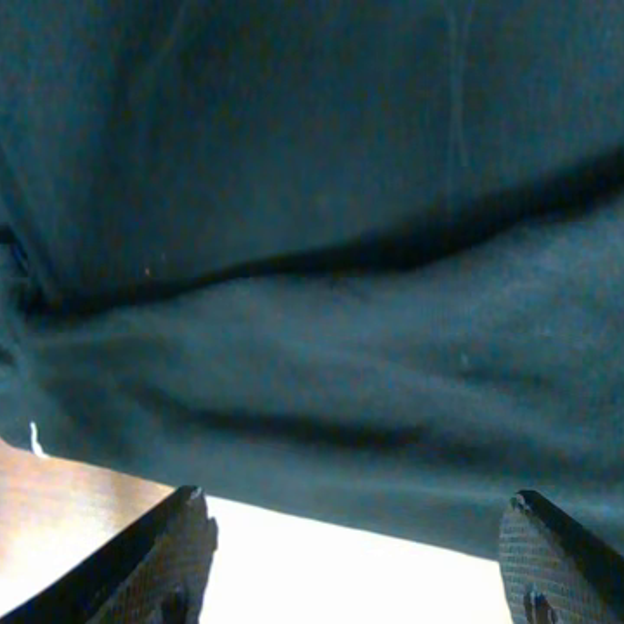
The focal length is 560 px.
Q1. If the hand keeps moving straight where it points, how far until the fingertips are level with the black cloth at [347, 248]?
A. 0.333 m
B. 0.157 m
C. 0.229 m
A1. B. 0.157 m

